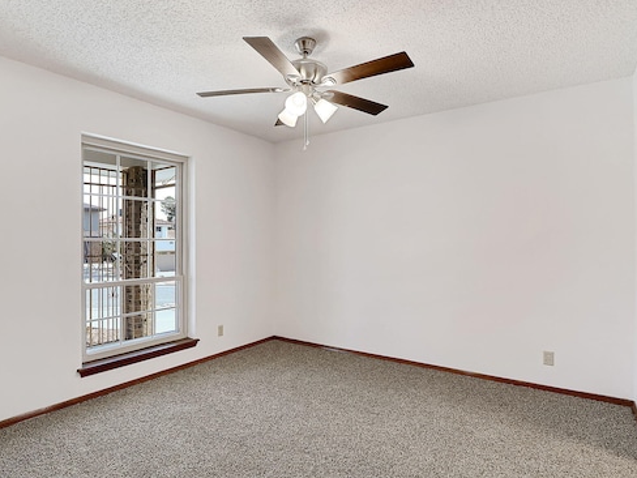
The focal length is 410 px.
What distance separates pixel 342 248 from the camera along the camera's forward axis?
4639mm

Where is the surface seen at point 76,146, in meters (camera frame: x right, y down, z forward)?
(-1.87, -0.71, 3.02)

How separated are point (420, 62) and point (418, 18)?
0.59 metres

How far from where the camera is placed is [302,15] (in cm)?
222

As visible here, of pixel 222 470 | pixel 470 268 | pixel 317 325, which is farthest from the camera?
pixel 317 325

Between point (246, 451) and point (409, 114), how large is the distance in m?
3.25

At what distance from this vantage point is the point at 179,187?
13.4 ft

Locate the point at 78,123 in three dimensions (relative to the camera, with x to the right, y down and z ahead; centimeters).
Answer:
(-186, -90, 304)

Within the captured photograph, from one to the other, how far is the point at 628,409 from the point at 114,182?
4.41 meters

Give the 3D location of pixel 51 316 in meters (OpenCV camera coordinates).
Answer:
(-1.96, 0.57, 2.87)

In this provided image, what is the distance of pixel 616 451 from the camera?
2.58 meters

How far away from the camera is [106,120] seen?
3.22m

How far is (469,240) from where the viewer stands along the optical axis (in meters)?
3.89

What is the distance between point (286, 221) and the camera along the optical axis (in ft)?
16.6

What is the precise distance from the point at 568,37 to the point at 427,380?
277 cm

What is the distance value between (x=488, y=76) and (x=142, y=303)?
348 centimetres

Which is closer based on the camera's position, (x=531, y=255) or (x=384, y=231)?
(x=531, y=255)

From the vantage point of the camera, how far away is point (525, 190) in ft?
11.9

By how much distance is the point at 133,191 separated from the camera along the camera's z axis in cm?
366

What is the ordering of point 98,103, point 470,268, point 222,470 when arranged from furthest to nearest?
1. point 470,268
2. point 98,103
3. point 222,470

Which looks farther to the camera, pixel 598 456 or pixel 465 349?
pixel 465 349

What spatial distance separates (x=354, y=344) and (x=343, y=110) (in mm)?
2462

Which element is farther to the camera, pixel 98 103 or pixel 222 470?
pixel 98 103
